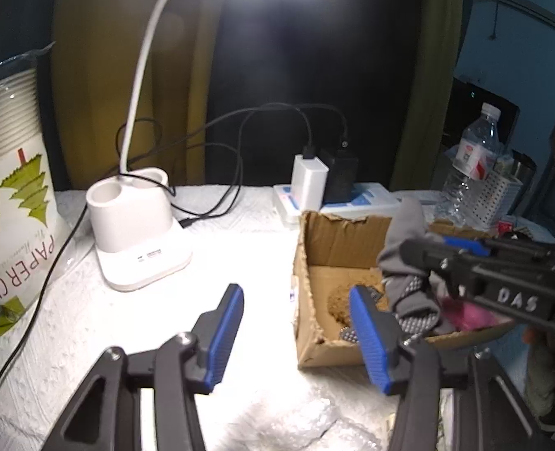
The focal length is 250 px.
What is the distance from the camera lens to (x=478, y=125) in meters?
0.270

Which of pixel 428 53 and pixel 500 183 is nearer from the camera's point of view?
pixel 500 183

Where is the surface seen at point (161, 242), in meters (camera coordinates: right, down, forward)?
(-0.124, 0.018, 0.251)

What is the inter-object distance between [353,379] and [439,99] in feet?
3.462

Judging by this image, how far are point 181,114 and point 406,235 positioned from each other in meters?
0.398

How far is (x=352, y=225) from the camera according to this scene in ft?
0.774

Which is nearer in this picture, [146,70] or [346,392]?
[346,392]

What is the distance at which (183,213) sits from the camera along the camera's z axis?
0.992 feet

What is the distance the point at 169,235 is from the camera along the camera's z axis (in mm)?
262

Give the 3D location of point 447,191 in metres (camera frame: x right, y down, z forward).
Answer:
(0.277, -0.057, 0.345)

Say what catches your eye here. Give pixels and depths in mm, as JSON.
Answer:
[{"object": "lit white desk lamp", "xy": [139, 233], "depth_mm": 234}, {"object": "white-covered table", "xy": [110, 332], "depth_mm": 168}]

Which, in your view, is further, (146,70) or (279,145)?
(279,145)

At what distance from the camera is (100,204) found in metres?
0.194

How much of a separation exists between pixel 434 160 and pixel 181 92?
3.534 ft

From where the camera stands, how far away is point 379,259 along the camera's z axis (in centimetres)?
17.7

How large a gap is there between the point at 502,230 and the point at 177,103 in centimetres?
65.1

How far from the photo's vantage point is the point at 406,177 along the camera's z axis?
0.944 metres

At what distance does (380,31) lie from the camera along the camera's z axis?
596mm
